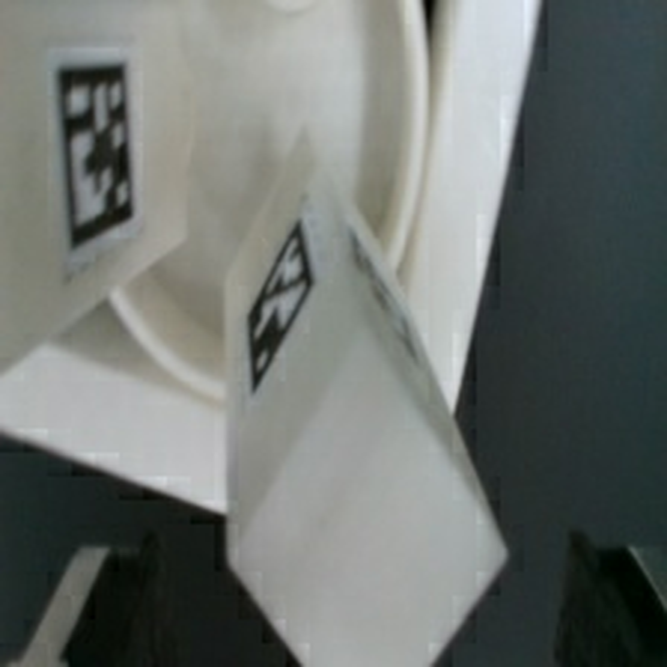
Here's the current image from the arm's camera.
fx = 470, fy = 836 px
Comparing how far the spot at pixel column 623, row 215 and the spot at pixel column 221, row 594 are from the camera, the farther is the spot at pixel column 221, row 594.
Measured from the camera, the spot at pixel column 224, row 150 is 15 cm away.
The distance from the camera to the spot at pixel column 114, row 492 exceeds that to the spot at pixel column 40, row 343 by 10 cm.
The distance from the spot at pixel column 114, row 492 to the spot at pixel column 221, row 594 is 5 cm.
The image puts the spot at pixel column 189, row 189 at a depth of 15 cm.
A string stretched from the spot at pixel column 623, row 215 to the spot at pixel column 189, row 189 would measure 15 cm.
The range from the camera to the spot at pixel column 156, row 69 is 12 cm.
